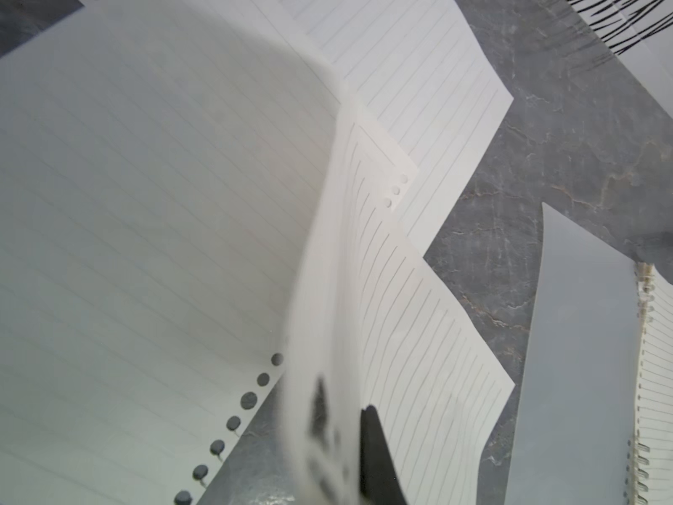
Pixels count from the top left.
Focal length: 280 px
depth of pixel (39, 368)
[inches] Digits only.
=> 4.1
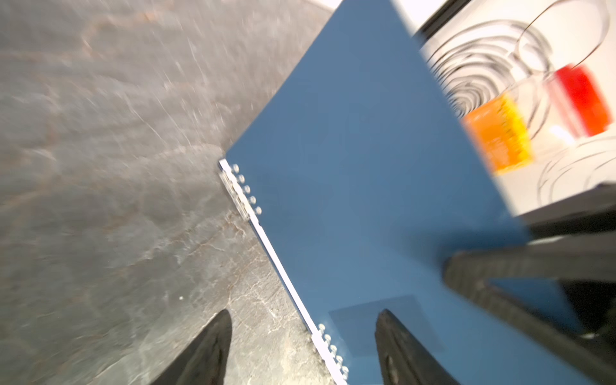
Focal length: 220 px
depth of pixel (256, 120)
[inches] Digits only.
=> 6.0
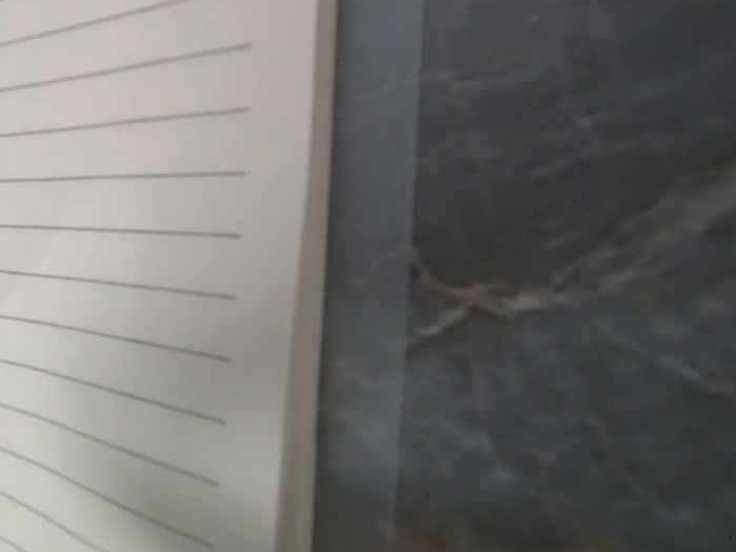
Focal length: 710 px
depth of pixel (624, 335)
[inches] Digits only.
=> 3.4
